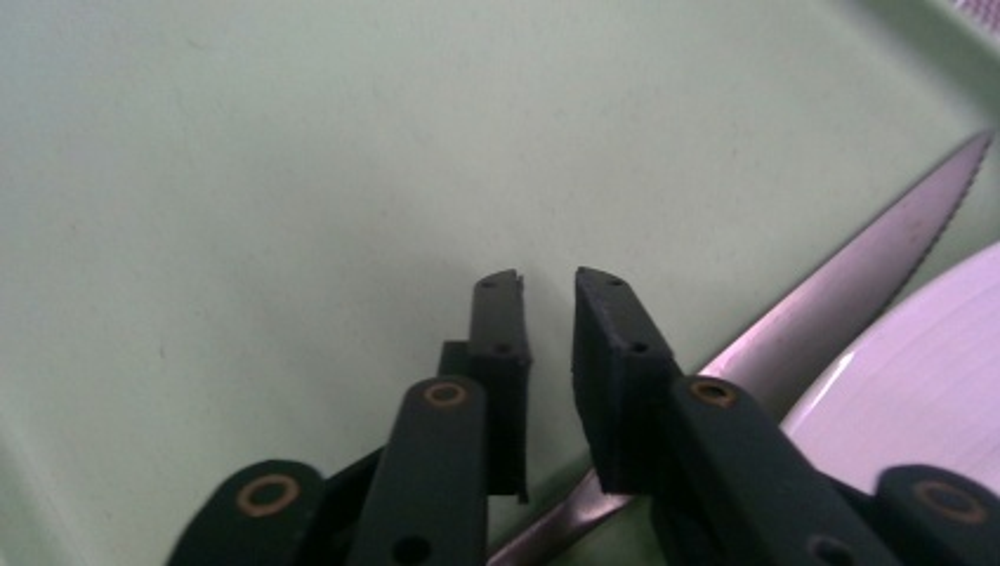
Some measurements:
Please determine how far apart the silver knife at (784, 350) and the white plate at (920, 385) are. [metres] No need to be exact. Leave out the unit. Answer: 0.03
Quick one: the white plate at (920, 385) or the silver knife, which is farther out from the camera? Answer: silver knife
